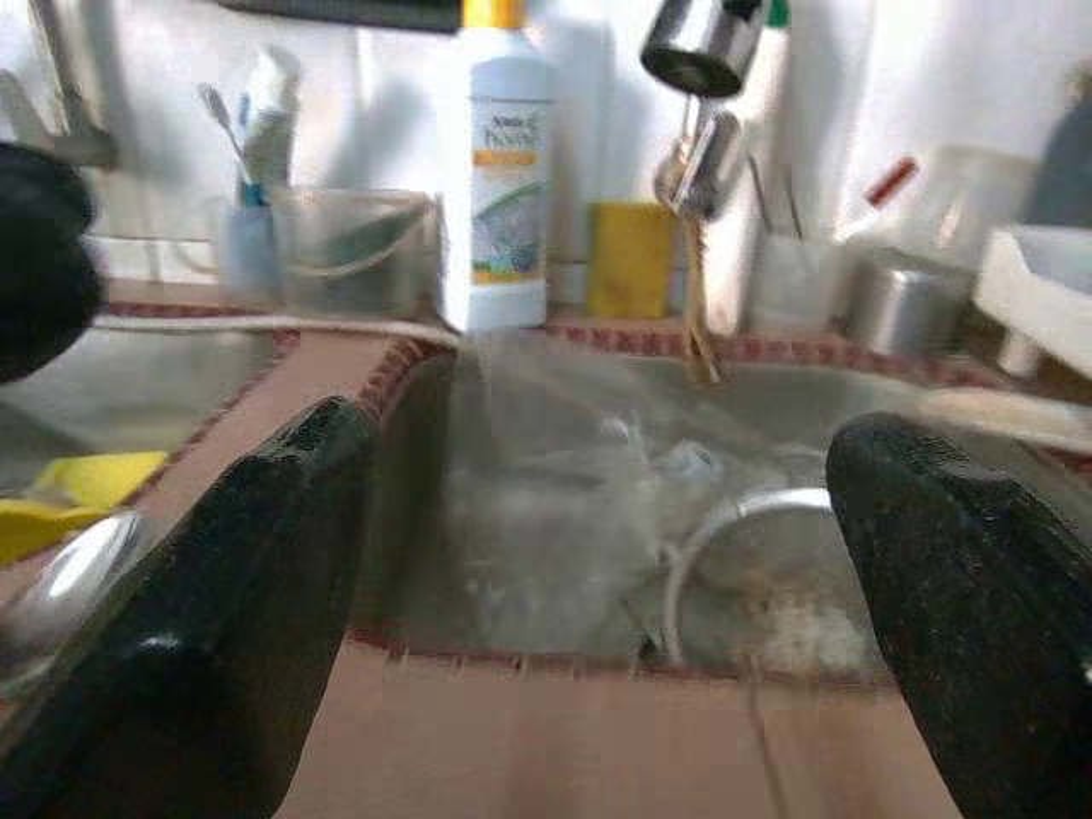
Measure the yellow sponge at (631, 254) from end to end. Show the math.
True size ≈ 9.0 cm
Edges: (628, 317), (634, 203)
Size in pixels = √((634 - 628)² + (317 - 203)²) = 114 px
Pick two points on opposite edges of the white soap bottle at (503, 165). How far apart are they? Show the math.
True size ≈ 7.2 cm
Edges: (445, 165), (549, 166)
Size in pixels = √((549 - 445)² + (166 - 165)²) = 104 px
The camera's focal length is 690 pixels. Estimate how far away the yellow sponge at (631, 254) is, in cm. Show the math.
Distance from the camera = focal length × true size / size in pixels = 690 × 9.0 / 114 = 54.5 cm
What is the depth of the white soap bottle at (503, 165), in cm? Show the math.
Distance from the camera = focal length × true size / size in pixels = 690 × 7.2 / 104 = 47.8 cm
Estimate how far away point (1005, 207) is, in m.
0.491
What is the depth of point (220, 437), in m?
0.359
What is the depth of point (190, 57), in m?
0.528
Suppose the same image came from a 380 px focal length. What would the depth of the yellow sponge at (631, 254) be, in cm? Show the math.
Distance from the camera = focal length × true size / size in pixels = 380 × 9.0 / 114 = 30.0 cm
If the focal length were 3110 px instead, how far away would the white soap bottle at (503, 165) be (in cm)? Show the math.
Distance from the camera = focal length × true size / size in pixels = 3110 × 7.2 / 104 = 215.3 cm
